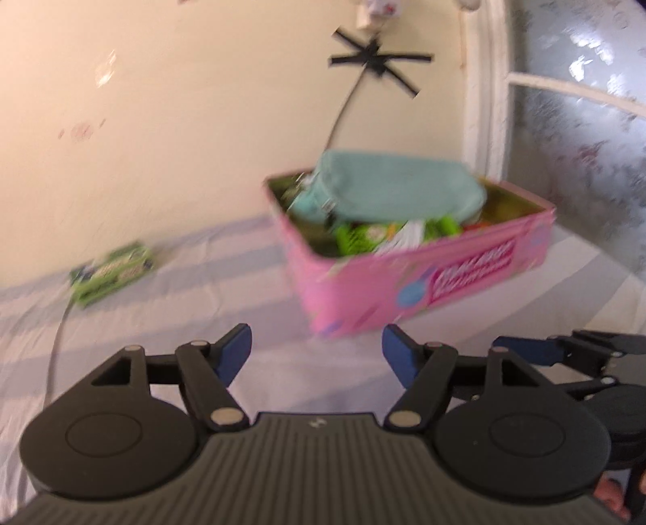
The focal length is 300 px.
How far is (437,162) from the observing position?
37.3 cm

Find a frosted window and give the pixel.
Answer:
(586, 141)

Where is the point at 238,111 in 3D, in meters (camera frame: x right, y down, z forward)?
(-0.124, -0.235, 0.423)

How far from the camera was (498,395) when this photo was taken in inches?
2.42

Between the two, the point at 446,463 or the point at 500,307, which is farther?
the point at 500,307

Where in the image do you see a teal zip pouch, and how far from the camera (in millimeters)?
(396, 190), 338 millimeters

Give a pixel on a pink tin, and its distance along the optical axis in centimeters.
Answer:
[424, 283], 24.0 centimeters

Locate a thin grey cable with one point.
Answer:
[345,106]

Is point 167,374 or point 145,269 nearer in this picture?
point 167,374

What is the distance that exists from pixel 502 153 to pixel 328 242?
53.9 centimetres

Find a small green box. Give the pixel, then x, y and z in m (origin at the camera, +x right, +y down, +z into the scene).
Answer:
(111,273), at (-0.268, 0.016, 0.326)

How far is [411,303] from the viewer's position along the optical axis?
24.8cm

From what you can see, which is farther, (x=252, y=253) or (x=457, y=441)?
(x=252, y=253)

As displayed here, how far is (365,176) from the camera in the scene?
13.33 inches

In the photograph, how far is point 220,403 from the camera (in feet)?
0.21

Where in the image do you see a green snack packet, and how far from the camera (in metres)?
[363, 238], 0.299 metres

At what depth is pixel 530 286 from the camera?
0.27 meters

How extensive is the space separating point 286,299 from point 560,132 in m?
0.61

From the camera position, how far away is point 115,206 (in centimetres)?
40.8

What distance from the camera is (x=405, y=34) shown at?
44.5 cm

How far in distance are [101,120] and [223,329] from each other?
0.38m

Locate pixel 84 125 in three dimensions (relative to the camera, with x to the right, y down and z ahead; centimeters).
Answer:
(-35.9, -20.9, 32.6)

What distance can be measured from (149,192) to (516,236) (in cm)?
50.9
